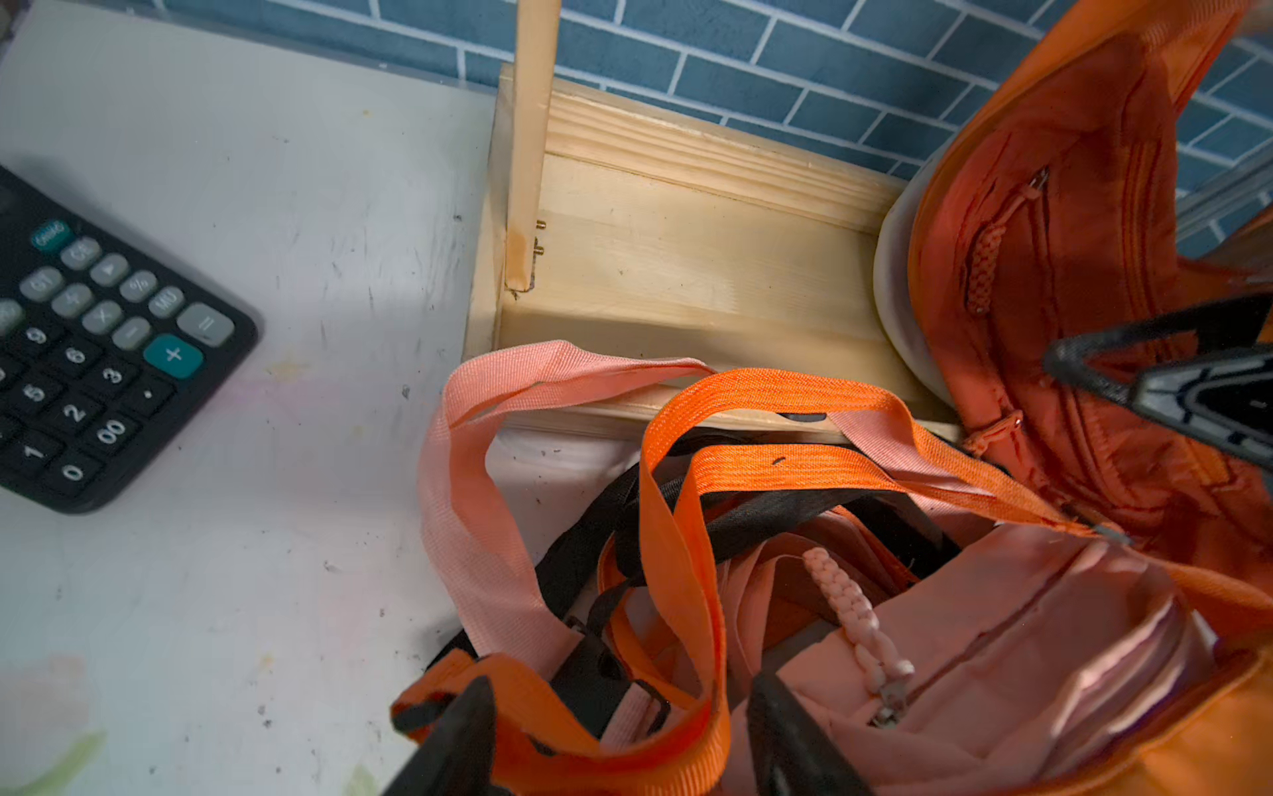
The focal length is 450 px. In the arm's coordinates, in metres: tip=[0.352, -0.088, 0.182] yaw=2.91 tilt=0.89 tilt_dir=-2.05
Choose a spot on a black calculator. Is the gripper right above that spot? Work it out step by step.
Black calculator: pixel (121, 343)
Going straight down, the gripper lands at: (534, 644)
Error right in the picture: about -0.215 m
Error up in the picture: about 0.131 m
Picture right, in the arm's axes = (cos(yaw), sin(yaw)) = (cos(2.91), sin(2.91)) = (-0.973, 0.230)
Picture up, in the arm's axes = (-sin(yaw), cos(yaw)) = (-0.230, -0.973)
Move = error right * picture right + error up * picture up = -0.215 * (-0.973, 0.230) + 0.131 * (-0.230, -0.973) = (0.179, -0.177) m
Target = tip + move = (0.352, -0.088) + (0.179, -0.177) = (0.531, -0.265) m
Length of the move = sqrt(0.179^2 + (-0.177)^2) = 0.252 m
Lined up (within 0.02 m)? 0.252 >= 0.02, so no
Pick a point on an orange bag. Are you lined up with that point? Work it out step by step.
Orange bag: pixel (1045, 258)
Going straight down, the gripper lands at: (534, 644)
Error right in the picture: about 0.301 m
Error up in the picture: about 0.215 m
Picture right, in the arm's axes = (cos(yaw), sin(yaw)) = (cos(2.91), sin(2.91)) = (-0.973, 0.230)
Picture up, in the arm's axes = (-sin(yaw), cos(yaw)) = (-0.230, -0.973)
Move = error right * picture right + error up * picture up = 0.301 * (-0.973, 0.230) + 0.215 * (-0.230, -0.973) = (-0.342, -0.140) m
Target = tip + move = (0.352, -0.088) + (-0.342, -0.140) = (0.010, -0.228) m
Length of the move = sqrt((-0.342)^2 + (-0.140)^2) = 0.370 m
Lined up (within 0.02 m)? 0.370 >= 0.02, so no
